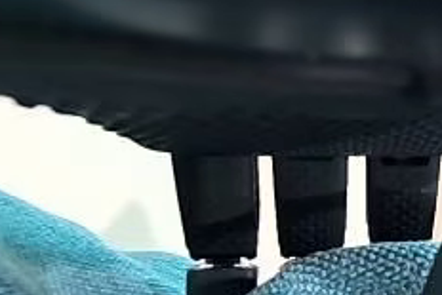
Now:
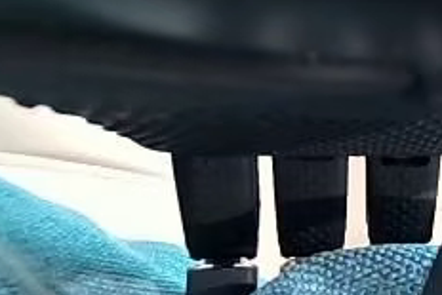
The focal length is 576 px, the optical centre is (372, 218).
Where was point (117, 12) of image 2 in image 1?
on the gripper
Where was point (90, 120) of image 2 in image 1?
on the gripper
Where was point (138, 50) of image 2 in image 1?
on the gripper
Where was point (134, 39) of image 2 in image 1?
on the gripper
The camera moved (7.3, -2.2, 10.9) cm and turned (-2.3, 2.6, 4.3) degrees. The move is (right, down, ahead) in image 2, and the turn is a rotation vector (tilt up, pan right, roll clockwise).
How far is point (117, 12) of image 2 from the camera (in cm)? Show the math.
Match in image 1: it moves with the camera, so can't triangulate
Estimated depth ≈ 6.1 cm
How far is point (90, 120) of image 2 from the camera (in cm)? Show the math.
Match in image 1: it moves with the camera, so can't triangulate
Estimated depth ≈ 8.0 cm
